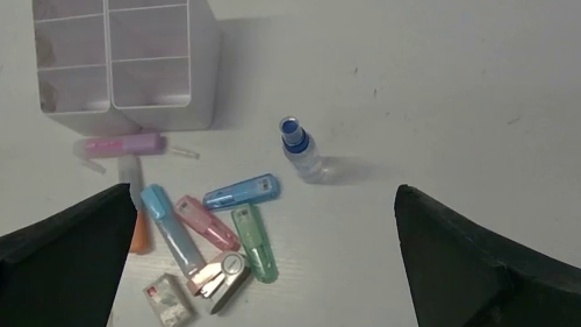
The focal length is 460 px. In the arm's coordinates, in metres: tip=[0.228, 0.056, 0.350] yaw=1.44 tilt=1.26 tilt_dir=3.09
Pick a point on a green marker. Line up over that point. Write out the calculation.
Green marker: pixel (256, 243)
Where the gripper would land: (353, 279)
Error right in the image ≈ -0.097 m
Error up in the image ≈ 0.036 m
Image right, in the arm's axes = (cos(yaw), sin(yaw)) = (cos(1.44), sin(1.44)) = (0.130, 0.991)
Image up, in the arm's axes = (-sin(yaw), cos(yaw)) = (-0.991, 0.130)
Move = error right * image right + error up * image up = -0.097 * (0.130, 0.991) + 0.036 * (-0.991, 0.130) = (-0.048, -0.091) m
Target = tip + move = (0.228, 0.056) + (-0.048, -0.091) = (0.180, -0.035) m
Distance to move = sqrt((-0.048)^2 + (-0.091)^2) = 0.103 m
Lined up to begin with (within 0.02 m)? 0.103 >= 0.02, so no
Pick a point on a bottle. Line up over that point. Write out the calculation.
Bottle: pixel (300, 149)
Where the gripper would land: (353, 279)
Error right in the image ≈ -0.033 m
Error up in the image ≈ 0.106 m
Image right, in the arm's axes = (cos(yaw), sin(yaw)) = (cos(1.44), sin(1.44)) = (0.130, 0.991)
Image up, in the arm's axes = (-sin(yaw), cos(yaw)) = (-0.991, 0.130)
Move = error right * image right + error up * image up = -0.033 * (0.130, 0.991) + 0.106 * (-0.991, 0.130) = (-0.109, -0.019) m
Target = tip + move = (0.228, 0.056) + (-0.109, -0.019) = (0.119, 0.037) m
Distance to move = sqrt((-0.109)^2 + (-0.019)^2) = 0.111 m
Lined up to begin with (within 0.02 m)? 0.111 >= 0.02, so no
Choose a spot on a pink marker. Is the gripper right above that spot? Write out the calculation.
Pink marker: pixel (121, 144)
Where the gripper would land: (353, 279)
Error right in the image ≈ -0.268 m
Error up in the image ≈ 0.156 m
Image right, in the arm's axes = (cos(yaw), sin(yaw)) = (cos(1.44), sin(1.44)) = (0.130, 0.991)
Image up, in the arm's axes = (-sin(yaw), cos(yaw)) = (-0.991, 0.130)
Move = error right * image right + error up * image up = -0.268 * (0.130, 0.991) + 0.156 * (-0.991, 0.130) = (-0.189, -0.245) m
Target = tip + move = (0.228, 0.056) + (-0.189, -0.245) = (0.039, -0.189) m
Distance to move = sqrt((-0.189)^2 + (-0.245)^2) = 0.309 m
Lined up (within 0.02 m)? 0.309 >= 0.02, so no
